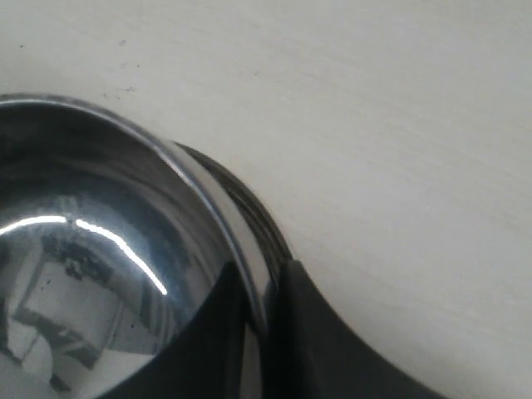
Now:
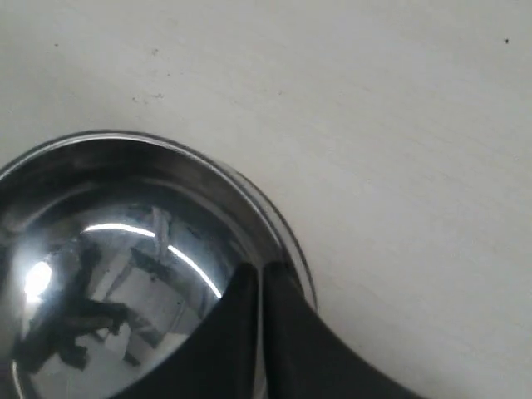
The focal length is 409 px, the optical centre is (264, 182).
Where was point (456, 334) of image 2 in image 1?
[460, 315]
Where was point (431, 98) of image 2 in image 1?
[414, 66]
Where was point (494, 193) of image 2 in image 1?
[489, 161]
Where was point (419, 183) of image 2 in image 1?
[408, 157]
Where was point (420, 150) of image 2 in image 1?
[407, 122]
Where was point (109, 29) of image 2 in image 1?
[74, 24]
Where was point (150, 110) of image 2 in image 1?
[121, 104]
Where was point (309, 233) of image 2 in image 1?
[296, 219]
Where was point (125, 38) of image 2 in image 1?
[92, 32]
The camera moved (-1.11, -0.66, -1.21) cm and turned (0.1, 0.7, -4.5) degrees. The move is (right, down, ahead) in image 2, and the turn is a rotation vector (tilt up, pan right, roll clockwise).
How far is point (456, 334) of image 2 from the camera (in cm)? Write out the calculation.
Same point in image 1: (460, 315)
Lens distortion: small
With the camera's turn undone = (460, 315) rotated by (-0.1, -0.7, 4.5) degrees = (443, 330)
Disparity in x = 443 - 456 = -13 px
Pixels from centre = 443 - 264 = 179 px
Depth = (focal length * move right - pixels from centre * move ahead) / disparity = (409 * (-1.11) - 179 * (-1.21)) / (-13) = (-453.99 - (-216.59)) / (-13) = -237.4 / (-13) = 18.3 cm
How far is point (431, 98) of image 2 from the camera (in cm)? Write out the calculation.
Same point in image 1: (414, 66)
Lens distortion: small
With the camera's turn undone = (414, 66) rotated by (-0.1, -0.7, 4.5) degrees = (417, 79)
Disparity in y = 79 - 98 = -19 px
Pixels from centre = 79 - 182 = -103 px
Depth = (focal length * move down - pixels from centre * move ahead) / disparity = (409 * (-0.66) - (-103) * (-1.21)) / (-19) = (-269.94 - 124.63) / (-19) = -394.57 / (-19) = 20.8 cm
